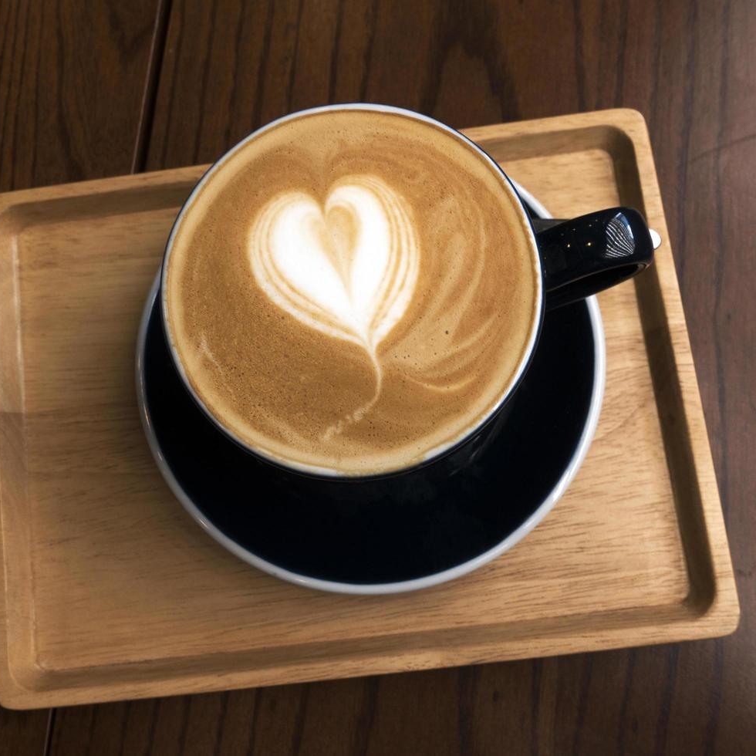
Can you tell how far the wooden serving tray located at column 238, row 620 is from the camera?
A. 33.5 centimetres B. 17.1 centimetres C. 65.9 centimetres
-> A
Actual length of the black ceramic cup located at column 555, row 263, please.
A. 13.8 centimetres B. 7.5 centimetres
-> A
From this photo, how wide is the coffee cup located at column 369, row 288?
A. 33.9 centimetres B. 10.5 centimetres C. 5.8 centimetres D. 18.8 centimetres
-> B
Would you mind estimating how wide the black saucer is?
A. 12.9 centimetres B. 28.1 centimetres
-> A
